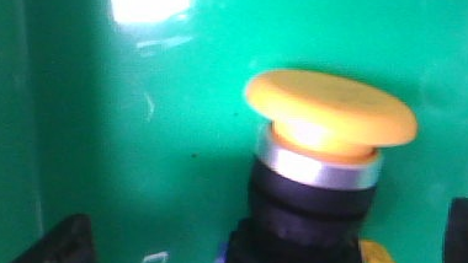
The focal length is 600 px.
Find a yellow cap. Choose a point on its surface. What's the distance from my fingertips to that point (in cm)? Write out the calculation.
Where the fingertips would meet: pixel (276, 253), depth: about 11.7 cm
Yellow cap: pixel (326, 116), depth: about 11.9 cm
Forward = object depth - fingertip depth = 11.9 - 11.7 = 0.2 cm
Right of the fingertips: about 1.0 cm
Down from the fingertips: about -2.7 cm
Total distance = sqrt(forward^2 + right^2 + down^2) = sqrt(0.2^2 + 1.0^2 + (-2.7)^2) = 2.9 cm
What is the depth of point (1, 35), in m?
0.133
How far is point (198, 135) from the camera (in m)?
0.143
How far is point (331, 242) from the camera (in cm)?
12.1
